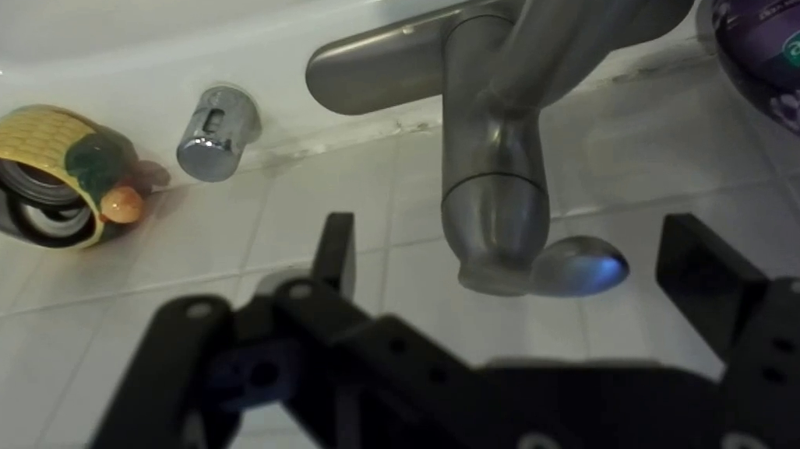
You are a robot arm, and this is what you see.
check: width of the chrome cap at column 216, row 138 < 80 mm? Return a boolean.
true
Estimate depth: the chrome cap at column 216, row 138. (Unit: mm)
382
Give me the range from the camera to the yellow ceramic holder at column 28, row 162. (Unit: mm)
403
